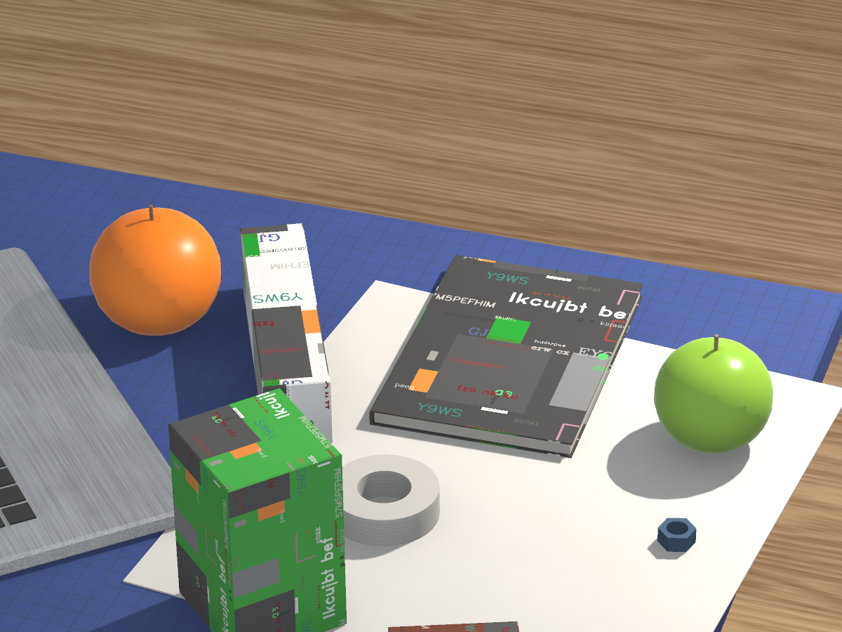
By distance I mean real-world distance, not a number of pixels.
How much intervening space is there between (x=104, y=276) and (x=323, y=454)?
32.8 centimetres

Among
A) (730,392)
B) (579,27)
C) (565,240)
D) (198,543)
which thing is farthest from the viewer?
(579,27)

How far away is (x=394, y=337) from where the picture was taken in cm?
196.9

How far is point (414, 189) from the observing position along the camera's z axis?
3.695 m

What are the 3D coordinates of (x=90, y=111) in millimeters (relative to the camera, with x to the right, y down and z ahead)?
(-415, -257, 3864)

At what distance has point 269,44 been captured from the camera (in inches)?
157.76

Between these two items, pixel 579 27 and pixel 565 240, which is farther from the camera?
pixel 579 27

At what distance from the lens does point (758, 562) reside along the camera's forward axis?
10.105ft

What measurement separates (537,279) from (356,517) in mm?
288

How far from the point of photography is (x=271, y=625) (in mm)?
1697

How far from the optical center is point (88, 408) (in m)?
1.885

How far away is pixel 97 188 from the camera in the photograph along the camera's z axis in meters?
2.131

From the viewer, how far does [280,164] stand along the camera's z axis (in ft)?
12.297

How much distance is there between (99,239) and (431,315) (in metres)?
0.217

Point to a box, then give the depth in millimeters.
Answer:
[259, 518], 1654 millimeters

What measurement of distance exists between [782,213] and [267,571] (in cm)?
204.7

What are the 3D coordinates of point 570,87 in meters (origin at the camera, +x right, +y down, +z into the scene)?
(0.190, -0.289, 3.903)

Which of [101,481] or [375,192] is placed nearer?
[101,481]
